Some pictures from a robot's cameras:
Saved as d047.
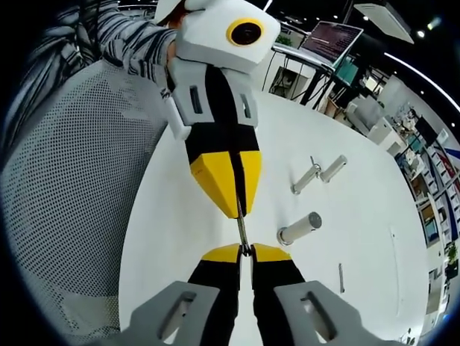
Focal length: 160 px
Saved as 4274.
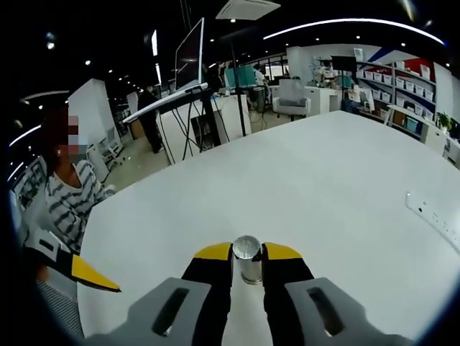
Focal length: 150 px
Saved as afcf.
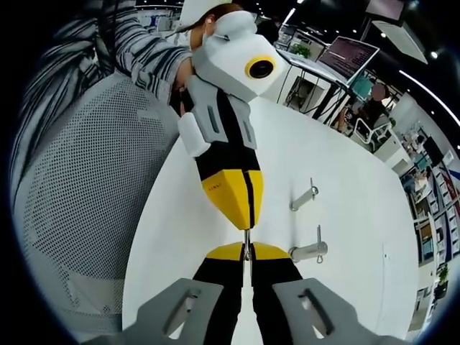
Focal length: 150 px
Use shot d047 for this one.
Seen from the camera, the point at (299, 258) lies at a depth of 17.3 cm.
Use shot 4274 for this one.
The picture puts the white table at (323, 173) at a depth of 24.7 cm.
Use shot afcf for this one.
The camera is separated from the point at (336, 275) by 19.0 cm.
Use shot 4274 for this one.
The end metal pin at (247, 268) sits 10.4 cm from the camera.
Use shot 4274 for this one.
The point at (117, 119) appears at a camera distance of 346.1 cm.
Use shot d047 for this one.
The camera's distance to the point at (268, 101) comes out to 41.7 cm.
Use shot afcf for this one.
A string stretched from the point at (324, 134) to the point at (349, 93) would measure 139.9 cm.
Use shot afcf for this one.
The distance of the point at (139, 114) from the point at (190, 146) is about 16.6 cm.
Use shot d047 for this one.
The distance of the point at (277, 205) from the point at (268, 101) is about 32.7 cm.
